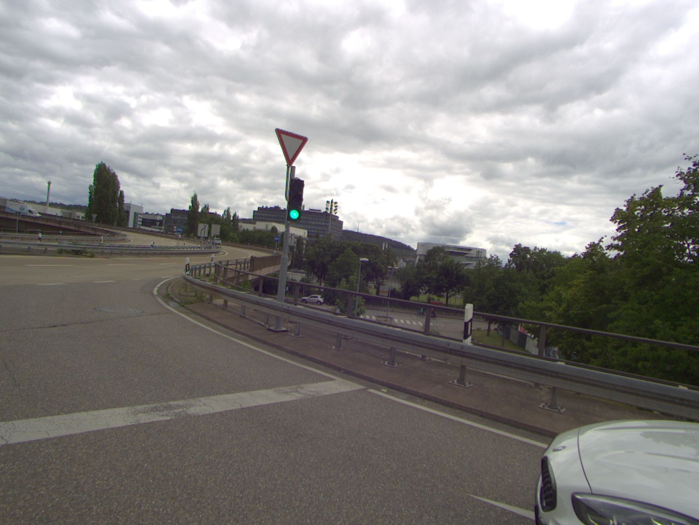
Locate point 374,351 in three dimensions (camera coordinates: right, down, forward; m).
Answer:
(0.49, 1.66, 8.36)

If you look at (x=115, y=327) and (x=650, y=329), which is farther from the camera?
(x=650, y=329)

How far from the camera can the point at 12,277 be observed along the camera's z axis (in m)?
15.1

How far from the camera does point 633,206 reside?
22.0 m

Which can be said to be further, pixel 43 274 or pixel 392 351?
pixel 43 274

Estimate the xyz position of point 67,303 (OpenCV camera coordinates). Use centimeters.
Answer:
(-696, 97, 1085)

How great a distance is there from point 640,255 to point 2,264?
26.6m

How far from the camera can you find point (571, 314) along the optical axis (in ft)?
73.8

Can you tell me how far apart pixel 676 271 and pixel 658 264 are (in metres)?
0.73

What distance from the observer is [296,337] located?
9.05 meters

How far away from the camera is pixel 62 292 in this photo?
12.6m

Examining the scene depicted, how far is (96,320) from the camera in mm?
8870

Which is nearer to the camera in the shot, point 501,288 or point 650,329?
point 650,329

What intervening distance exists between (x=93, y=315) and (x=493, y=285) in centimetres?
4937

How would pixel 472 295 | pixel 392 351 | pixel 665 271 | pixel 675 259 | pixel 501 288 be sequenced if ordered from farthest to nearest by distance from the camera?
1. pixel 472 295
2. pixel 501 288
3. pixel 675 259
4. pixel 665 271
5. pixel 392 351

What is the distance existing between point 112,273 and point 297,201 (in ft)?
54.3

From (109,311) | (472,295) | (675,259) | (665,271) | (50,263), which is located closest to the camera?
(109,311)

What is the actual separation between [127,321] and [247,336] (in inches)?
99.1

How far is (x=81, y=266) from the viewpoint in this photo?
23932 millimetres

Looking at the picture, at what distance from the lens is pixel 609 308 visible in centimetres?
2062

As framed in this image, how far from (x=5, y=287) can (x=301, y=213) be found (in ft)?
30.0

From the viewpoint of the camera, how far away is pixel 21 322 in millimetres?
7772

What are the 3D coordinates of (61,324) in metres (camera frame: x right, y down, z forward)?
(-5.24, 1.09, 7.98)
